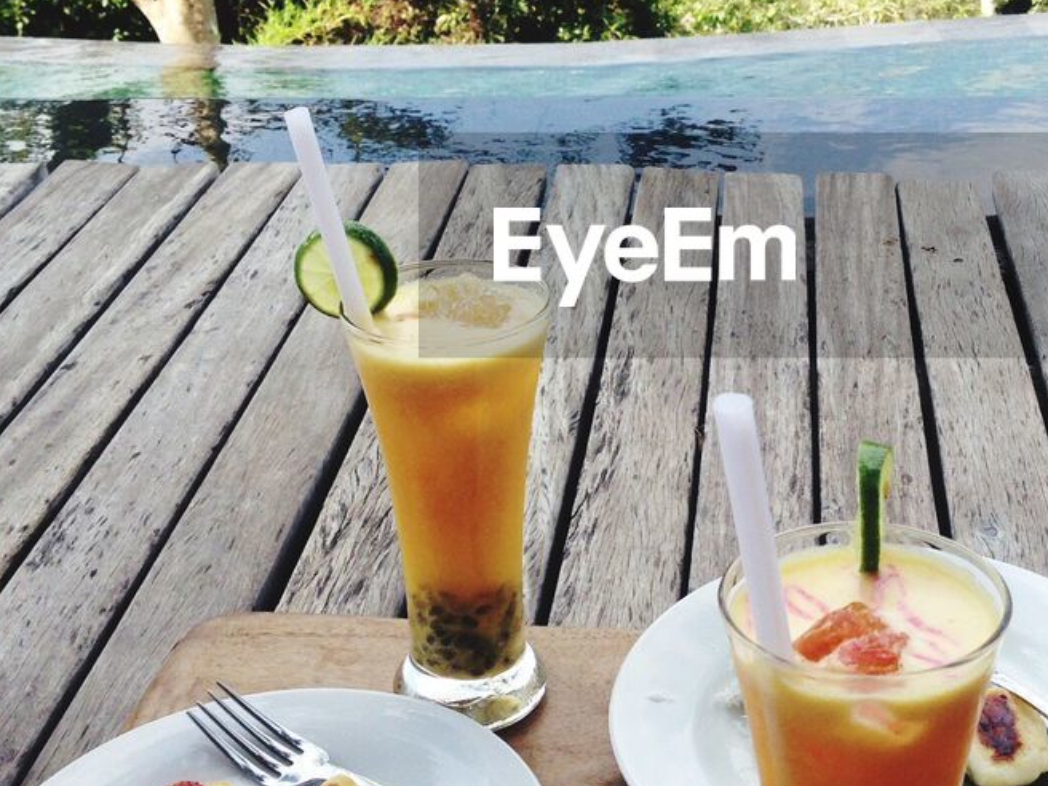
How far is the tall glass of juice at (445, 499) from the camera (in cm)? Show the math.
Endpoints: (450, 266), (442, 705)
Physical size ≈ 21.7 cm
Size in pixels = √((450 − 442)² + (705 − 266)²) = 439 px
Focal length ≈ 1690 px
Depth = focal length × physical size ÷ size in pixels = 1690 × 21.7 ÷ 439 = 83.5 cm
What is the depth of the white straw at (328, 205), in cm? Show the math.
Endpoints: (293, 108), (363, 328)
Physical size ≈ 10.6 cm
Size in pixels = √((363 − 293)² + (328 − 108)²) = 231 px
Depth = focal length × physical size ÷ size in pixels = 1690 × 10.6 ÷ 231 = 77.5 cm
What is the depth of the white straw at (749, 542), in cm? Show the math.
Endpoints: (729, 392), (778, 657)
Physical size ≈ 8.5 cm
Size in pixels = √((778 − 729)² + (657 − 392)²) = 269 px
Depth = focal length × physical size ÷ size in pixels = 1690 × 8.5 ÷ 269 = 53.4 cm
